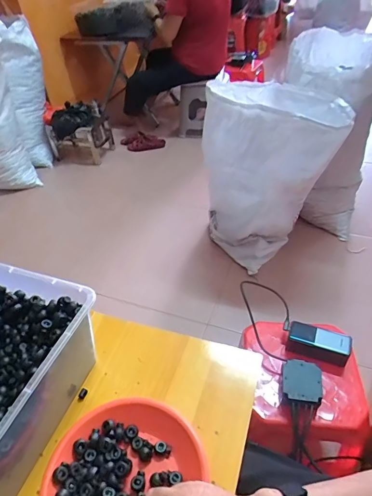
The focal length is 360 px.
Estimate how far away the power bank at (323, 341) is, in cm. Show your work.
Edges: (287, 335), (351, 353)
True span ≈ 14.8 cm
Span in pixels = √((351 - 287)² + (353 - 335)²) = 66 px
Distance = focal length · true span / span in pixels = 360 · 14.8 / 66 = 80.7 cm
